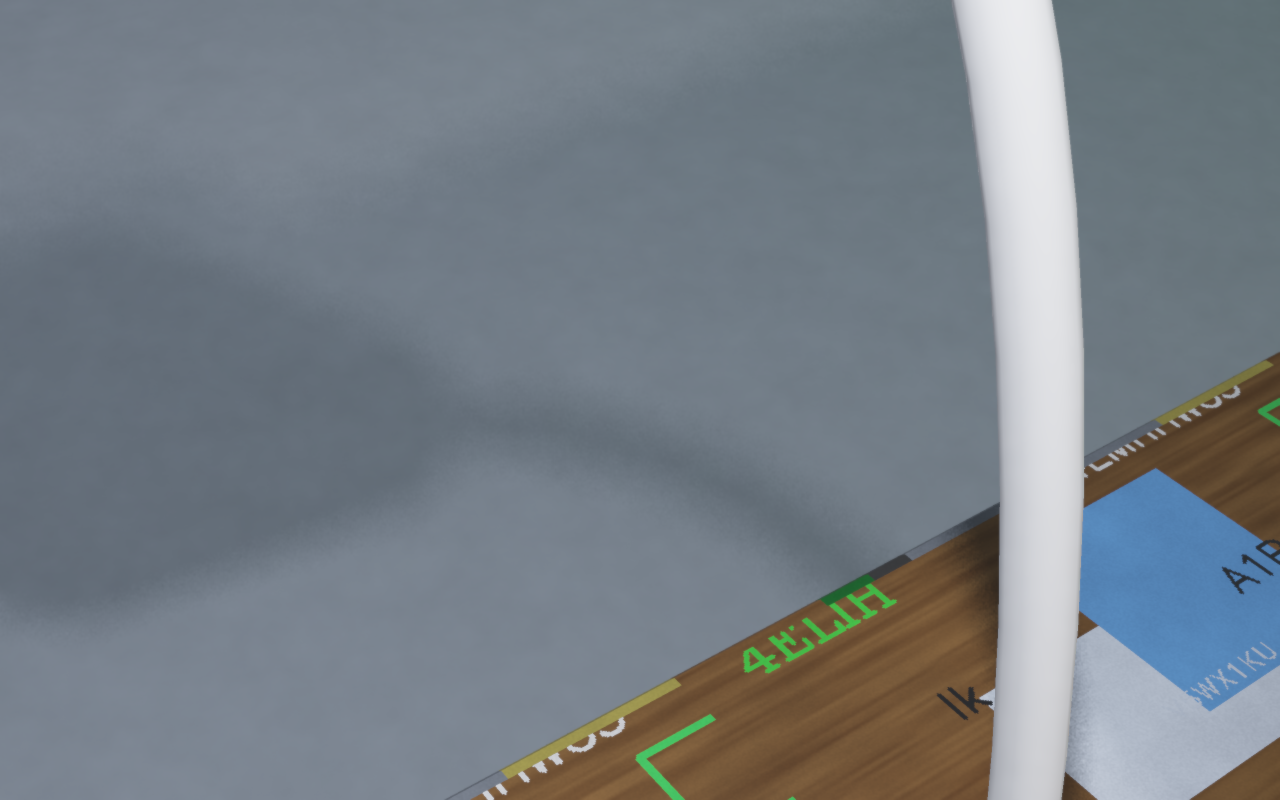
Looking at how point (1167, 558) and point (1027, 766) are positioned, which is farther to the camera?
point (1167, 558)

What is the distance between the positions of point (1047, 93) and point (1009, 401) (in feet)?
0.158

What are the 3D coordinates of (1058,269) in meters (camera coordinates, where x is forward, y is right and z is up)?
(0.245, 0.057, 0.018)

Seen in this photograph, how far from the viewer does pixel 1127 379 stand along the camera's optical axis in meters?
1.618

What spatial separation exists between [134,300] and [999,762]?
1.505 meters

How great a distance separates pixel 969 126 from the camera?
1980mm

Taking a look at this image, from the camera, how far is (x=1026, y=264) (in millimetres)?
245

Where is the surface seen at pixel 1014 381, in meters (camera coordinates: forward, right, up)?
(0.257, 0.054, 0.003)

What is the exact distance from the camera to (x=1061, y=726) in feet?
0.967

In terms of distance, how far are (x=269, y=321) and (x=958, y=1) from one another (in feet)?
4.908

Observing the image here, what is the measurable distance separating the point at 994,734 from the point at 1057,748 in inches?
0.43

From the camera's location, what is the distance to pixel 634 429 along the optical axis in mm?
1554

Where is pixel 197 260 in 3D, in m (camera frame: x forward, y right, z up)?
(1.754, -0.433, 0.136)

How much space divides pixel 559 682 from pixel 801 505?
10.90 inches

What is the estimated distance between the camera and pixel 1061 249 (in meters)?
0.244

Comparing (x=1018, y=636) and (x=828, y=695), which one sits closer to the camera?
(x=1018, y=636)

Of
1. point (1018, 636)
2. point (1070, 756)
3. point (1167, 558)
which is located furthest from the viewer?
point (1167, 558)

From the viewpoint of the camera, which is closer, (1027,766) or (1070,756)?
(1027,766)

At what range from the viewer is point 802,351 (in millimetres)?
1646

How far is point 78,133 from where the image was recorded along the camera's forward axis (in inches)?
76.63

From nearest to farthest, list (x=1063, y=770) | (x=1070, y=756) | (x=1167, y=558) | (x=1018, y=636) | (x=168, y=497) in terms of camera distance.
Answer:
(x=1018, y=636)
(x=1063, y=770)
(x=1070, y=756)
(x=1167, y=558)
(x=168, y=497)

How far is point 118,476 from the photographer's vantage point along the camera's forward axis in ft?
4.912

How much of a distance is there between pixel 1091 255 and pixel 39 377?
3.305ft
